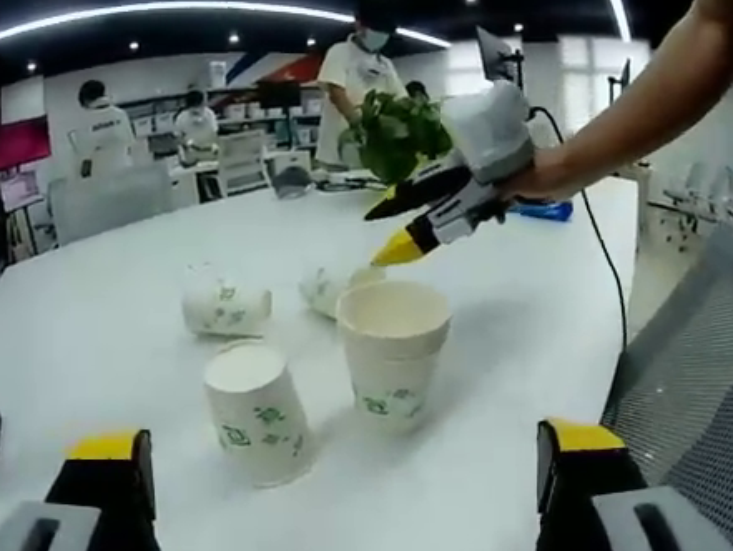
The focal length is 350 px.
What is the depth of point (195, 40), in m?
4.40
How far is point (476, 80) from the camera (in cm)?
490.3
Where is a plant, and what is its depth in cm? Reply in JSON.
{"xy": [398, 132], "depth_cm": 77.7}
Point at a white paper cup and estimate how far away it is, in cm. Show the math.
Pixel: (218, 308)
Edges: (226, 282), (226, 335)
Apparent size = 335 - 282 = 53 px
True size ≈ 5.7 cm
Depth = focal length * true size / apparent size = 350 * 5.7 / 53 = 37.6 cm
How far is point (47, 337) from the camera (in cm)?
37.6
